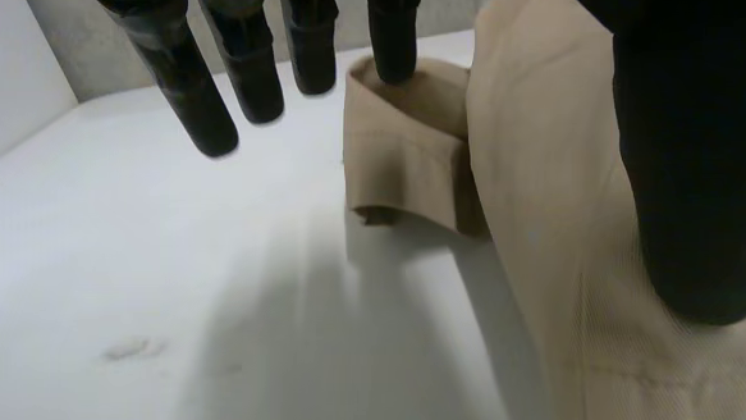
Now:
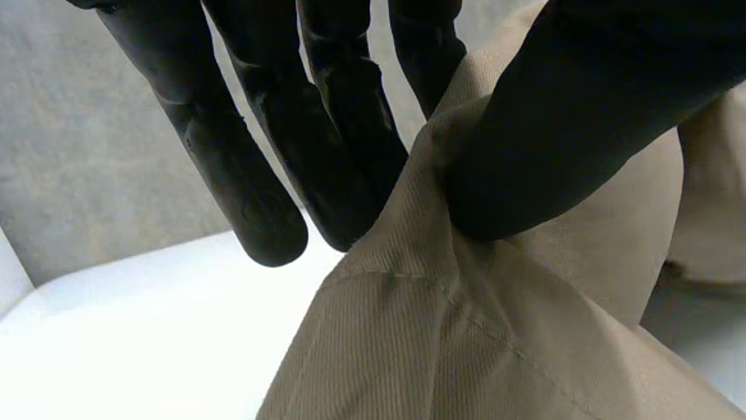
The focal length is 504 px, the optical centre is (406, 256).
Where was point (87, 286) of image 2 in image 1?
[127, 103]
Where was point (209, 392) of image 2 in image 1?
[231, 178]
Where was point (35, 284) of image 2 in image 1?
[79, 100]
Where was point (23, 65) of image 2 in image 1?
out of view
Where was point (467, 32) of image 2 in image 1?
out of view
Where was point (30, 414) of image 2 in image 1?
[69, 188]
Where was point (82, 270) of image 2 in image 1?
[123, 92]
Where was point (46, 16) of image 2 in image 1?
out of view
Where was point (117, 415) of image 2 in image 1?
[145, 191]
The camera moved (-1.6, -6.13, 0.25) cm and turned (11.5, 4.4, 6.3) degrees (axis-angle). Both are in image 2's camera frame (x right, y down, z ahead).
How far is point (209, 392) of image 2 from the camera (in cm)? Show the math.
Match in image 1: (231, 178)
Lens distortion: small
Corrected for the turn = (231, 178) rotated by (-11.5, -4.4, -6.3) degrees = (186, 301)
Disparity in y = 301 - 392 = -91 px
Pixels from centre = 301 - 256 = 45 px
Depth = (focal length * move down - pixels from centre * move ahead) / disparity = (504 * (-6.13) - 45 * 0.25) / (-91) = (-3089.52 - 11.25) / (-91) = -3100.77 / (-91) = 34.1 cm
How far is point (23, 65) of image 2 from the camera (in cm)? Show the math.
Match in image 1: out of view, so can't triangulate
Depth by eye ~ 58.5 cm
